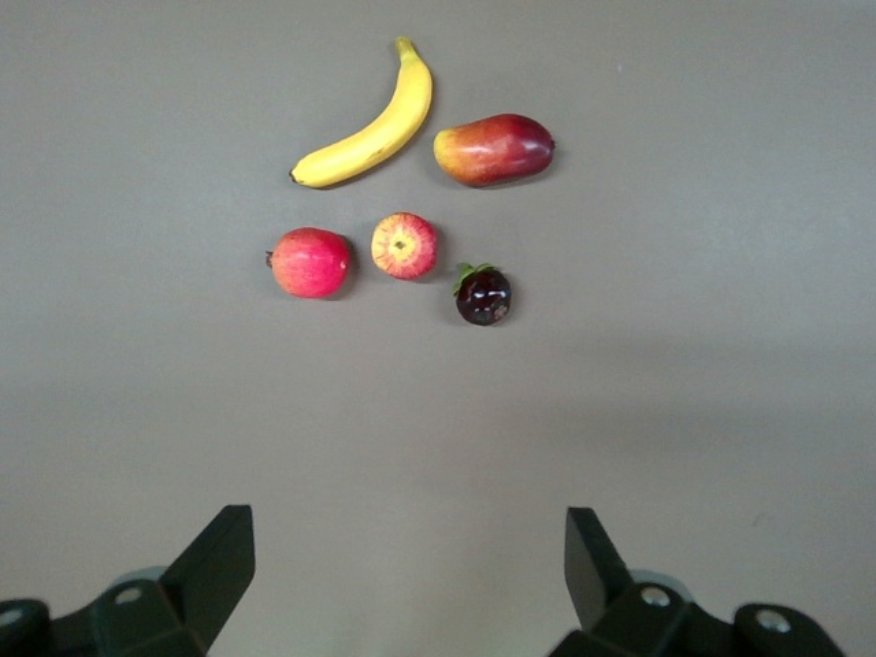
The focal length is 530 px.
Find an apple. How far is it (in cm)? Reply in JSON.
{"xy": [404, 245], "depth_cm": 53.4}
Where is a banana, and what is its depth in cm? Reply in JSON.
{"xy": [375, 126], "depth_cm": 55.4}
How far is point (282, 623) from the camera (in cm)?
66.9
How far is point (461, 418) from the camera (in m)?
0.618
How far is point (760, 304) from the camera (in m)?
0.575
